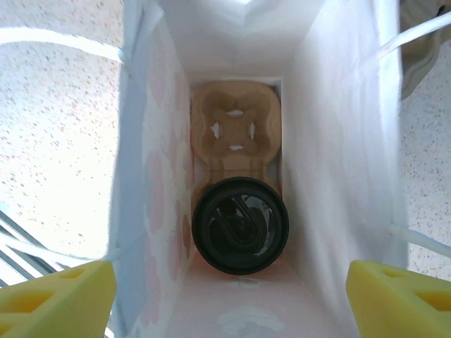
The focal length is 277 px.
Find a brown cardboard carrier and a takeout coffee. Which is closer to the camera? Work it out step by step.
Brown cardboard carrier: at (236, 127), depth ≈ 36.5 cm
Takeout coffee: at (240, 226), depth ≈ 24.4 cm
Comparison: 24.4 < 36.5
Closer to the camera: takeout coffee
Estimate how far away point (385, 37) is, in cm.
11.3
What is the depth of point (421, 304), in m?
0.062
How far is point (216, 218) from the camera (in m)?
0.242
